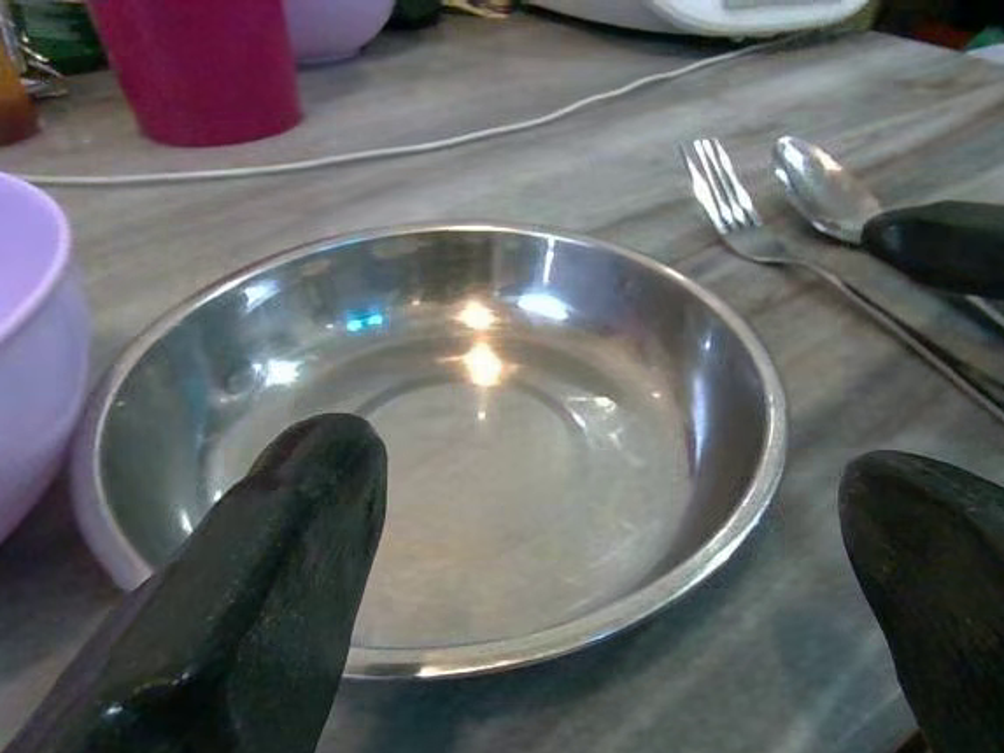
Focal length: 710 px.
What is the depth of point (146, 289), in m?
0.26
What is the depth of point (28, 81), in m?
0.40
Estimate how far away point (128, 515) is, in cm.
14.3
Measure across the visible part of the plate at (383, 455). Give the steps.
Physical size: about 15.1 cm
Edge pixels: (73, 476), (786, 428)
Size in pixels = sqrt((786 - 73)^2 + (476 - 428)^2) = 715 px
